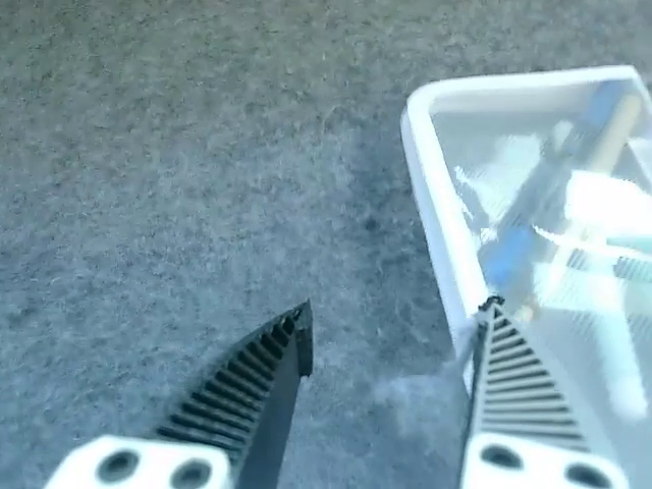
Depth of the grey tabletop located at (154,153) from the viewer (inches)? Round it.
I'd say 11 inches.
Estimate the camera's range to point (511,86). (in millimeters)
213 millimeters, roughly.
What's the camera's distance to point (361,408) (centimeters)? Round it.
Depth: 20 centimeters.
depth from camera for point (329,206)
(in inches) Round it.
Somewhere near 10 inches.
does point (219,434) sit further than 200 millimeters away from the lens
no
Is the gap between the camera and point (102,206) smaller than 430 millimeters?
yes
